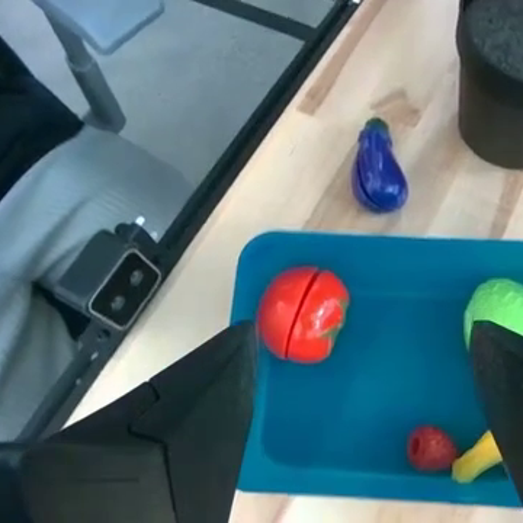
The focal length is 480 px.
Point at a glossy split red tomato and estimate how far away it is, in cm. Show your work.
Pixel: (302, 302)
Edges: (288, 360), (314, 268)
Span in pixels = √((314 − 288)² + (360 − 268)²) = 96 px
True span ≈ 5.1 cm
Depth = focal length × true span / span in pixels = 480 × 5.1 / 96 = 25.5 cm
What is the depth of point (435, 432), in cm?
25.5
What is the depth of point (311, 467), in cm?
26.6
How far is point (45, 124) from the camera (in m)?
0.557
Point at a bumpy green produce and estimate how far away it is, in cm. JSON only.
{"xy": [506, 305], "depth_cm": 25.3}
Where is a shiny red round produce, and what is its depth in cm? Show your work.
Pixel: (432, 449)
Edges: (407, 448), (455, 448)
Span in pixels = 455 − 407 = 48 px
True span ≈ 2.5 cm
Depth = focal length × true span / span in pixels = 480 × 2.5 / 48 = 25.0 cm
